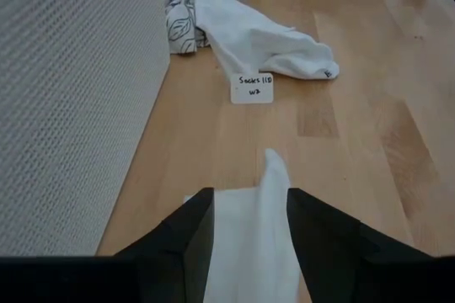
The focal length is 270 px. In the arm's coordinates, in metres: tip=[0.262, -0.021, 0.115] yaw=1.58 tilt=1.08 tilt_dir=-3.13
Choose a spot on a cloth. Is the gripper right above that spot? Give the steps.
Cloth: pixel (254, 273)
Spot straight below the gripper: (242, 279)
Error right in the picture: about 0.009 m
Error up in the picture: about 0.006 m
Picture right, in the arm's axes = (cos(yaw), sin(yaw)) = (cos(1.58), sin(1.58)) = (-0.009, 1.000)
Picture up, in the arm's axes = (-sin(yaw), cos(yaw)) = (-1.000, -0.009)
Move = error right * picture right + error up * picture up = 0.009 * (-0.009, 1.000) + 0.006 * (-1.000, -0.009) = (-0.006, 0.009) m
New position = tip + move = (0.262, -0.021) + (-0.006, 0.009) = (0.256, -0.012) m
Distance to move = sqrt((-0.006)^2 + 0.009^2) = 0.011 m
Lined up (within 0.02 m)? 0.011 < 0.02, so yes
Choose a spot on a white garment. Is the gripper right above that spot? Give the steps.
White garment: pixel (257, 45)
Spot straight below the gripper: (242, 279)
Error right in the picture: about 0.025 m
Error up in the picture: about 0.257 m
Picture right, in the arm's axes = (cos(yaw), sin(yaw)) = (cos(1.58), sin(1.58)) = (-0.009, 1.000)
Picture up, in the arm's axes = (-sin(yaw), cos(yaw)) = (-1.000, -0.009)
Move = error right * picture right + error up * picture up = 0.025 * (-0.009, 1.000) + 0.257 * (-1.000, -0.009) = (-0.257, 0.023) m
New position = tip + move = (0.262, -0.021) + (-0.257, 0.023) = (0.005, 0.002) m
Distance to move = sqrt((-0.257)^2 + 0.023^2) = 0.258 m
Lined up (within 0.02 m)? 0.258 >= 0.02, so no
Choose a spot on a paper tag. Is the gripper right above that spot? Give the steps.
Paper tag: pixel (252, 87)
Spot straight below the gripper: (242, 279)
Error right in the picture: about 0.019 m
Error up in the picture: about 0.211 m
Picture right, in the arm's axes = (cos(yaw), sin(yaw)) = (cos(1.58), sin(1.58)) = (-0.009, 1.000)
Picture up, in the arm's axes = (-sin(yaw), cos(yaw)) = (-1.000, -0.009)
Move = error right * picture right + error up * picture up = 0.019 * (-0.009, 1.000) + 0.211 * (-1.000, -0.009) = (-0.211, 0.017) m
New position = tip + move = (0.262, -0.021) + (-0.211, 0.017) = (0.051, -0.004) m
Distance to move = sqrt((-0.211)^2 + 0.017^2) = 0.212 m
Lined up (within 0.02 m)? 0.212 >= 0.02, so no
